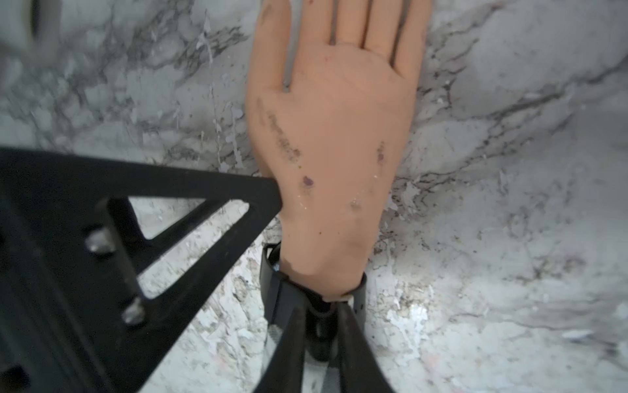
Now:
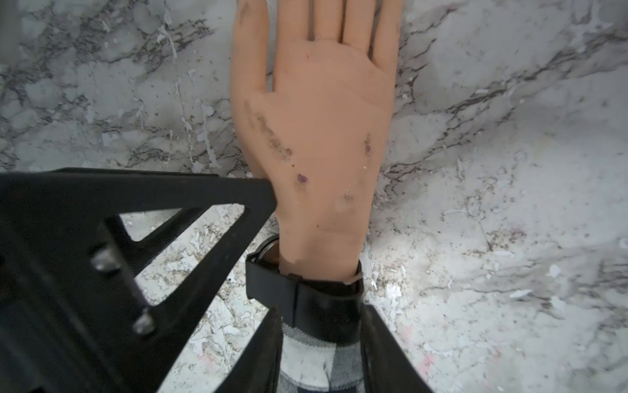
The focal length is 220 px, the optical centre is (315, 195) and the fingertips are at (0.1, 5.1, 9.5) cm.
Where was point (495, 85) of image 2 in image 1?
[549, 89]
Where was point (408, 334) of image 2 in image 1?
[434, 364]
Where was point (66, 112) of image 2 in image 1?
[115, 114]
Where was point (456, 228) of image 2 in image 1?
[496, 248]
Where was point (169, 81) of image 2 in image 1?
[204, 84]
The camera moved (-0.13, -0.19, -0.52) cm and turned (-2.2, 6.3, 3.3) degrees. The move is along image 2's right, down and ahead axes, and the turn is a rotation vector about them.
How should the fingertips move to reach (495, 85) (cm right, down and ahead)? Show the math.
Same point in image 1: (549, 89)
Lens distortion: small
Without the rotation = (549, 89) rotated by (2.2, -6.3, -3.3) degrees = (501, 78)
Parallax in y = 78 - 85 = -7 px, too small to triangulate
Estimated depth ~ 12.4 cm
Right of the camera ~ 10.2 cm
Down from the camera ~ -5.7 cm
From the fingertips = (right, down, depth) - fingertips = (10.2, -5.7, 12.4) - (0.1, 5.1, 9.5) = (10.1, -10.8, 2.9) cm
Is that point where the fingertips would close? no
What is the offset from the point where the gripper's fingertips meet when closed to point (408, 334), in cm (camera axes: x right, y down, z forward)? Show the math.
Same point in image 1: (434, 364)
Lens distortion: small
Without the rotation = (434, 364) rotated by (2.2, -6.3, -3.3) degrees = (410, 337)
Parallax in y = 337 - 334 = 3 px, too small to triangulate
Estimated depth ~ 15.1 cm
Right of the camera ~ 6.4 cm
Down from the camera ~ 8.9 cm
From the fingertips = (right, down, depth) - fingertips = (6.4, 8.9, 15.1) - (0.1, 5.1, 9.5) = (6.3, 3.8, 5.6) cm
Is that point where the fingertips would close? no
